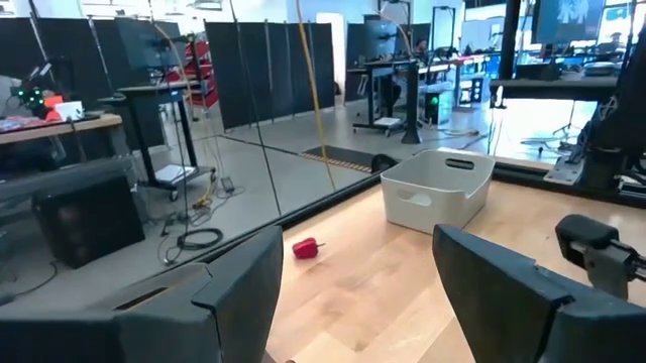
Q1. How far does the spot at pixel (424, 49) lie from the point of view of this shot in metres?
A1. 4.34 m.

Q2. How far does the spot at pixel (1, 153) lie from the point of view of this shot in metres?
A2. 2.46 m.

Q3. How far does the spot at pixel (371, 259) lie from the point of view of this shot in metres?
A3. 0.47 m.

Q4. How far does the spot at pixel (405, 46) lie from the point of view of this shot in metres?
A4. 4.51 m.

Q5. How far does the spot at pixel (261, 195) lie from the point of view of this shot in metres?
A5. 3.16 m.

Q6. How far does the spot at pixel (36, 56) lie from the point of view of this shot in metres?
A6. 3.09 m.

